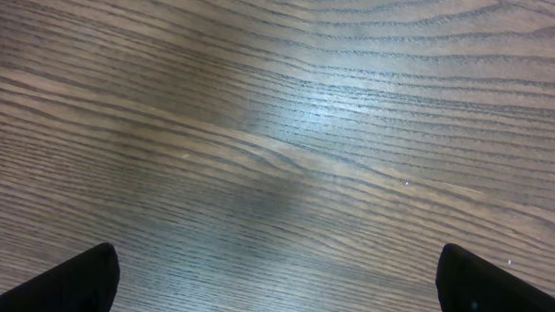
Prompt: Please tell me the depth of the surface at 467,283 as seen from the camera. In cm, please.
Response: 7.8

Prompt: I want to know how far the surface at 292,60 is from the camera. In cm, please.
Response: 18.8

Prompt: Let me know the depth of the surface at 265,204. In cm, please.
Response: 20.2

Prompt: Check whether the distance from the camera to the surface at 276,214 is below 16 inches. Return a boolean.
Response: True

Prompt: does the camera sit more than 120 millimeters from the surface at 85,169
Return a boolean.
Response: True

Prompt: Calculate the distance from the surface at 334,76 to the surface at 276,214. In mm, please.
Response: 96

